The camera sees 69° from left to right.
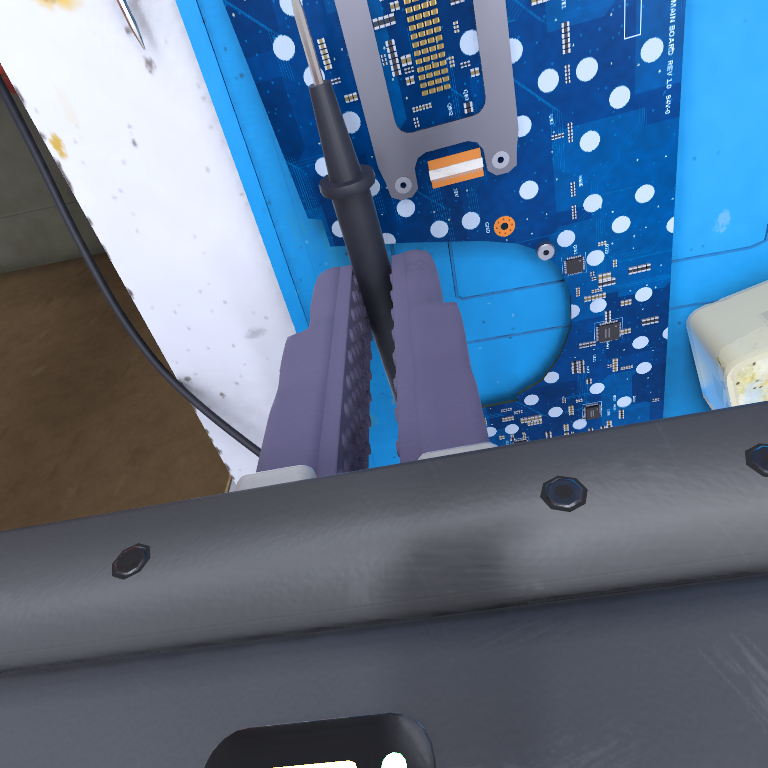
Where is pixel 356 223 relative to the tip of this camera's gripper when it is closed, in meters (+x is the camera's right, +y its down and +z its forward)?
(-0.005, -0.012, -0.021)

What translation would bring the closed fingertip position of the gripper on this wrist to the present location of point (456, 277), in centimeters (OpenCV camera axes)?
(2.5, -1.1, 3.7)

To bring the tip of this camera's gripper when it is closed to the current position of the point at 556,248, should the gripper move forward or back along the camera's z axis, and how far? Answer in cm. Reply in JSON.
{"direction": "forward", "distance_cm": 2.6}

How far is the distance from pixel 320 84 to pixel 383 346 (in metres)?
0.066

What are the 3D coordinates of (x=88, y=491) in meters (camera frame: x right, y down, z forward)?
(-0.268, 0.097, 0.506)

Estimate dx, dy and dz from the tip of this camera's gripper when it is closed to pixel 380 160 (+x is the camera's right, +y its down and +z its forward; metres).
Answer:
(0.000, -0.039, 0.008)

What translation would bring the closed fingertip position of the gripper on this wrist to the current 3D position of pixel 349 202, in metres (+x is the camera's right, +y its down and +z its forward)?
(-0.007, -0.016, -0.025)

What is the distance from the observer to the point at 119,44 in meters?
0.147

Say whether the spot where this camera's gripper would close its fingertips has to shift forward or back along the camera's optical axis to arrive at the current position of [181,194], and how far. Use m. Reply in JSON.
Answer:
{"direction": "forward", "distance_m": 0.022}

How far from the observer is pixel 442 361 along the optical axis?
0.103 meters

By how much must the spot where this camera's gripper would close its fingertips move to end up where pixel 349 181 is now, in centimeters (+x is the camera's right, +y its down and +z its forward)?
(-0.7, -2.0, -2.7)

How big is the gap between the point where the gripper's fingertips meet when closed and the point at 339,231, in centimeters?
3.4

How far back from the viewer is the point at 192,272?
0.189 metres

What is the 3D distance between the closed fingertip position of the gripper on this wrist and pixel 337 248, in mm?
39

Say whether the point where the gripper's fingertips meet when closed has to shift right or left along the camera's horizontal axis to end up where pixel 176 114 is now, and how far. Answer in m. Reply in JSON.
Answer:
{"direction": "left", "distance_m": 0.058}

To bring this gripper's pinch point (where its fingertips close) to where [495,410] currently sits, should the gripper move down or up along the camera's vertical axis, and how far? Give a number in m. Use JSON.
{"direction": "down", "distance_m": 0.035}

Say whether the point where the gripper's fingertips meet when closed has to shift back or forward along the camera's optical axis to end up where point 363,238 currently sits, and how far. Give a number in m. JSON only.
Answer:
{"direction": "back", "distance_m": 0.019}

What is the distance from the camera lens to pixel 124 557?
0.066 metres
